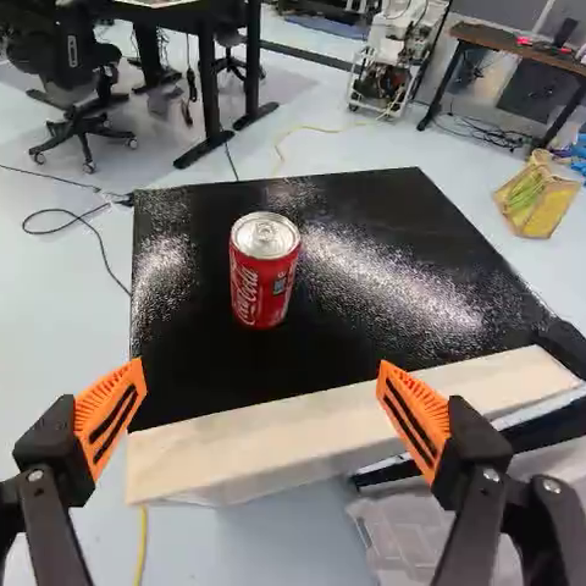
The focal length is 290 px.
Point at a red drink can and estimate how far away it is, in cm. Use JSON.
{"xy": [263, 287], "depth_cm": 24.7}
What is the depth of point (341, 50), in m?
3.311
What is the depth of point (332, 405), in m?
0.264
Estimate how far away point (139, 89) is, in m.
2.577
